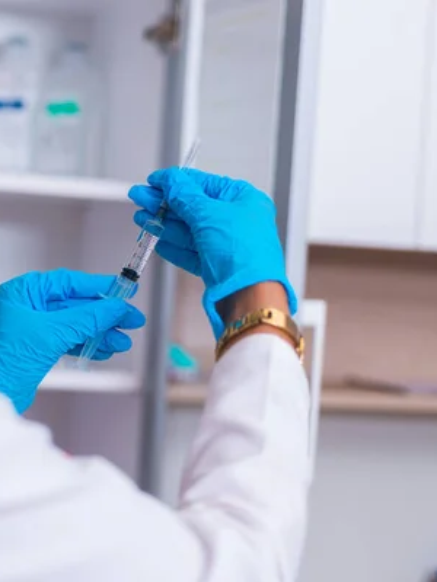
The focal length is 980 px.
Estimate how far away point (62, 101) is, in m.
1.68
